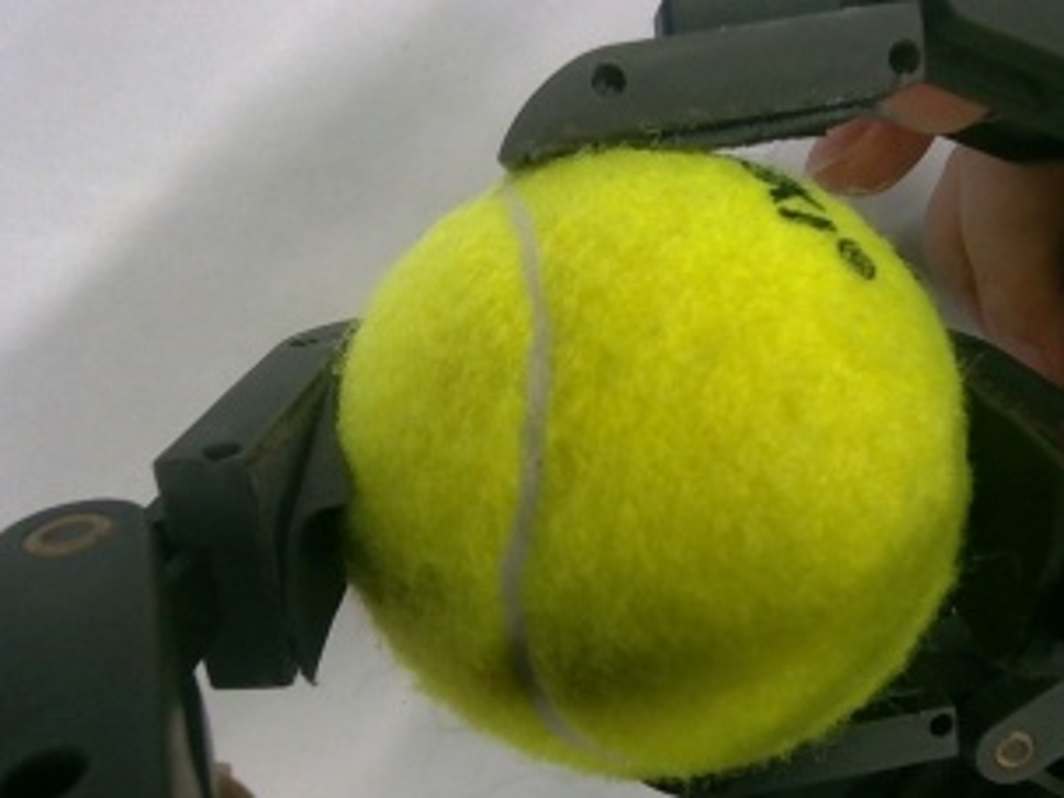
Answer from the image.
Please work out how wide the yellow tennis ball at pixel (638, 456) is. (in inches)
2.3 in
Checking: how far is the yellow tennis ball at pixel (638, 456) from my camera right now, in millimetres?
63 mm
